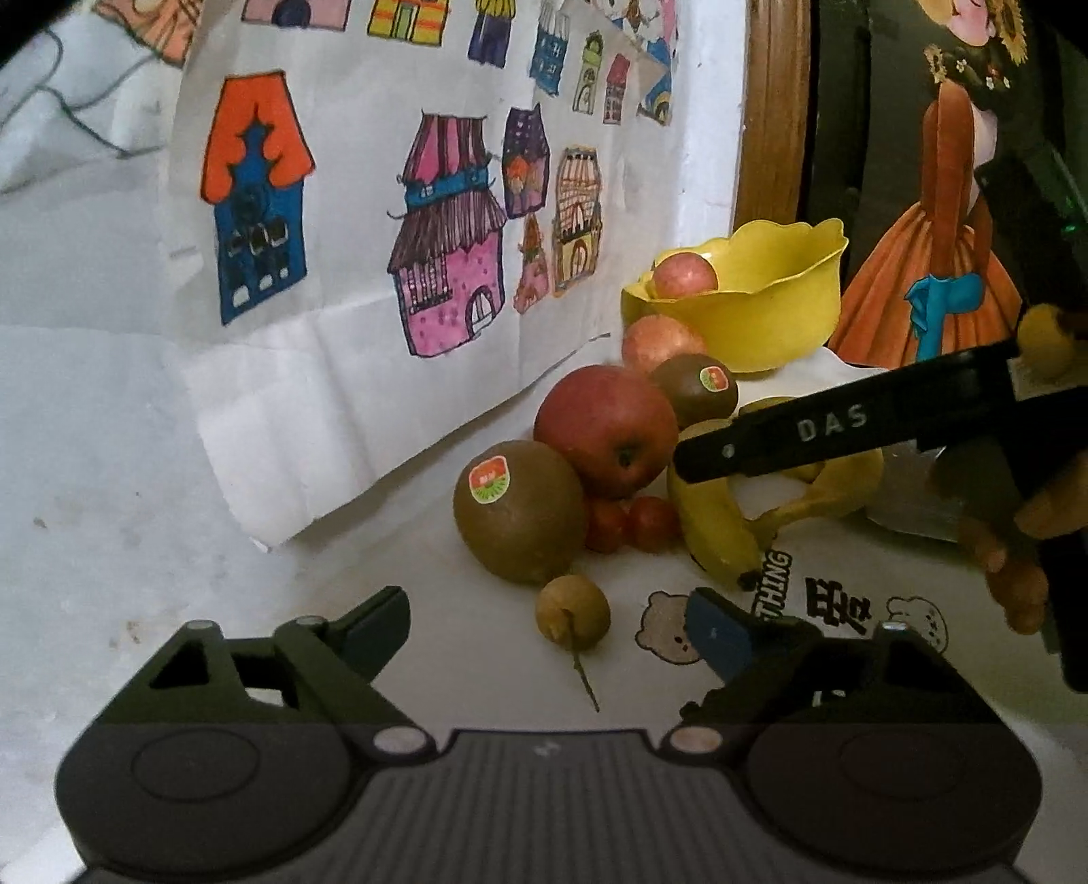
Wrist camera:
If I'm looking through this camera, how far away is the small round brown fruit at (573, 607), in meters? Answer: 0.177 m.
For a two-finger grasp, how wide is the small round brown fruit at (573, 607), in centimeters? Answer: 2.9 cm.
